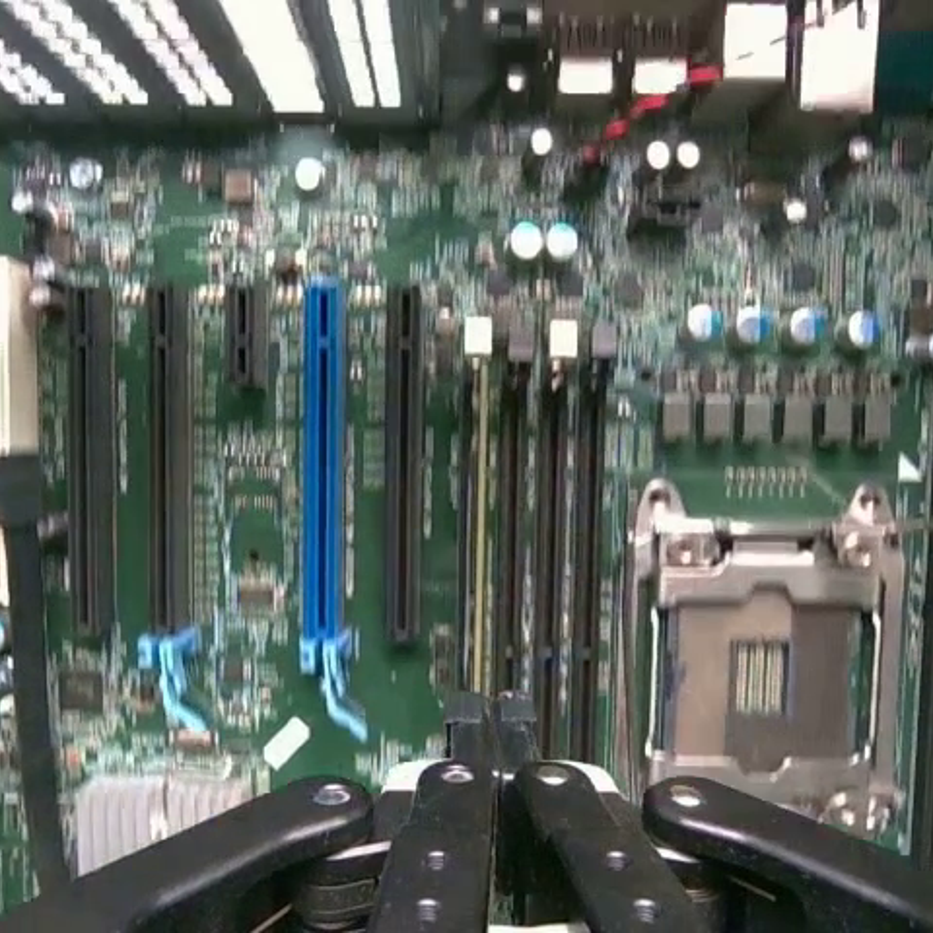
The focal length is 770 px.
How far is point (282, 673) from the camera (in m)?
0.204
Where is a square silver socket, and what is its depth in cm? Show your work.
Position in the image: (759, 654)
Edges: (637, 654), (899, 659)
Size in the image = sqrt((899 - 637)**2 + (659 - 654)**2) = 262 px
Real size ~ 7.0 cm
Depth = focal length * real size / size in the image = 770 * 7.0 / 262 = 20.6 cm
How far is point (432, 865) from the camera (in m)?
0.082
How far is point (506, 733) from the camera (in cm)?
13.5
